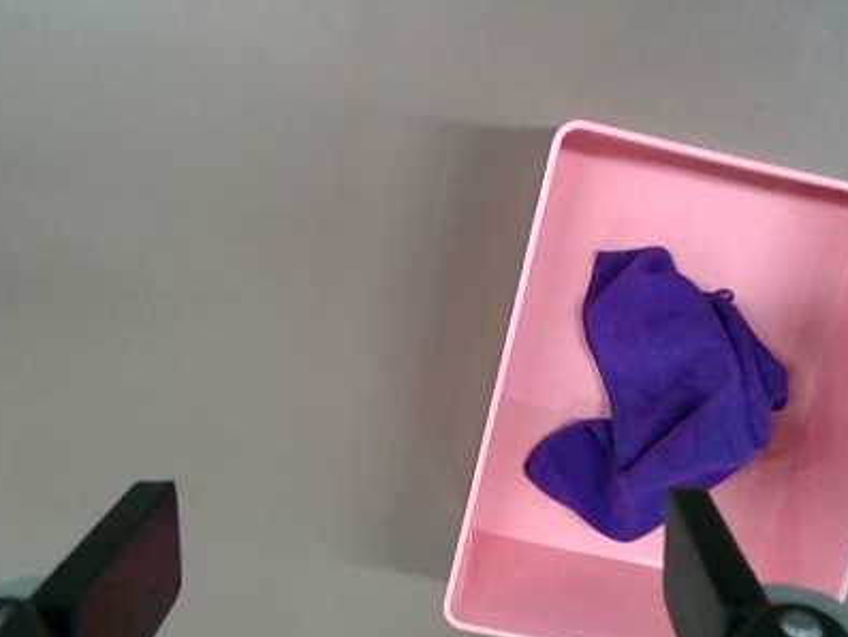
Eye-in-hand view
remaining stroke from fingertips to the cloth at x=697, y=387 (m) ... 0.377
the cloth at x=697, y=387 sideways distance from gripper (m) ... right 0.156
